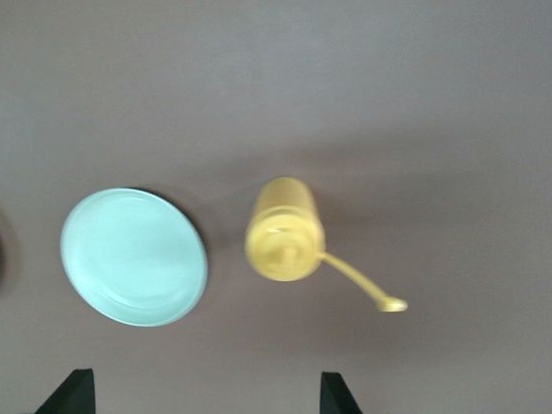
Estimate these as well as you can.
Operator: Does the mint-green plate near (133, 253) lie left or right of the jaws?
Robot: left
Operator: Which way and how far, horizontally and vertically, to line the fingers up with the yellow squeeze bottle near (286, 232)? In cm, please.
Robot: 5.3 right, 4.7 up
